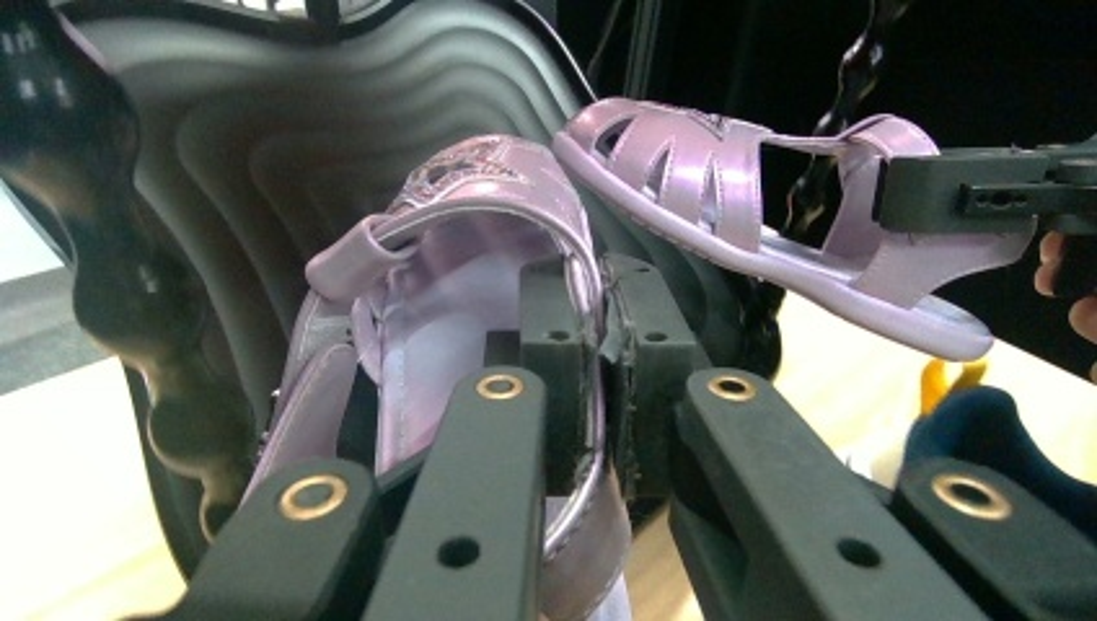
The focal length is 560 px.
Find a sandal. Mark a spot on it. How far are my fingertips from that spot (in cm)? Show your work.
Where the fingertips would meet: at (572, 286), depth ≈ 10.8 cm
Sandal: at (668, 161), depth ≈ 18.9 cm
Ahead = object depth − fingertip depth = 18.9 − 10.8 = 8.1 cm
Right of the fingertips ≈ 3.6 cm
Down from the fingertips ≈ -4.6 cm
Straight-line distance = √(ahead² + right² + down²) = √(8.1² + 3.6² + (-4.6)²) = 10.0 cm
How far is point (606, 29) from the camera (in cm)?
140.4
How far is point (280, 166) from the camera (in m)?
0.240
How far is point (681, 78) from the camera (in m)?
1.448
